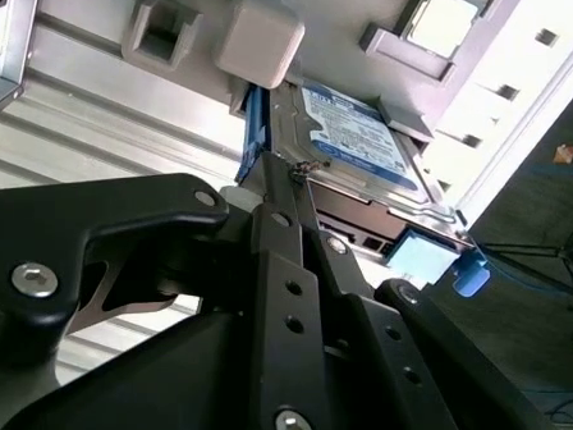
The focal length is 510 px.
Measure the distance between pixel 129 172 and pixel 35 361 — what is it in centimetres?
32.2

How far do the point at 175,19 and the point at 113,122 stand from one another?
0.093 meters

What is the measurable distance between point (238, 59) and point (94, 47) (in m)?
0.180

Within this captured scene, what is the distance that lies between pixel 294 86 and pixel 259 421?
260 mm

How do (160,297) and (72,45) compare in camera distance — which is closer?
(160,297)

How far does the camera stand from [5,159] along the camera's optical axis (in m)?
0.364

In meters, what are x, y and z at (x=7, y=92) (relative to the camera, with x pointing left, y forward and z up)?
(0.180, 0.309, 0.079)

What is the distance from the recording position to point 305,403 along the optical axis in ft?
0.226

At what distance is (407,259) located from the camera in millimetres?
231

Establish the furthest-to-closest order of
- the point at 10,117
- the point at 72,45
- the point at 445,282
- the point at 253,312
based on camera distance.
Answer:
the point at 445,282 → the point at 10,117 → the point at 72,45 → the point at 253,312

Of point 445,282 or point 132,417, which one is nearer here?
point 132,417

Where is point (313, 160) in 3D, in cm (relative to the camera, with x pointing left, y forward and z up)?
(-1.2, 22.4, 2.4)

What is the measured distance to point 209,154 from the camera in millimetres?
371

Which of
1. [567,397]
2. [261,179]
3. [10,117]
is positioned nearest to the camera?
[261,179]

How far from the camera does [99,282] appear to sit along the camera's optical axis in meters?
0.093

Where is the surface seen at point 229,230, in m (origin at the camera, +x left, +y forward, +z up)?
(0.013, 0.115, -0.004)

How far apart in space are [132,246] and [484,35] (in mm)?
302

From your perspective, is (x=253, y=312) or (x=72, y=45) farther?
(x=72, y=45)

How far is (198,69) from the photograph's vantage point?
0.334 meters

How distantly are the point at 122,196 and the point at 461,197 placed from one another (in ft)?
1.132

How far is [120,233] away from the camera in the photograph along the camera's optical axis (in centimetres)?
9.1

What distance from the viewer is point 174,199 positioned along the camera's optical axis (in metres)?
0.106

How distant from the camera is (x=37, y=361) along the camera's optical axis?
7.0 cm
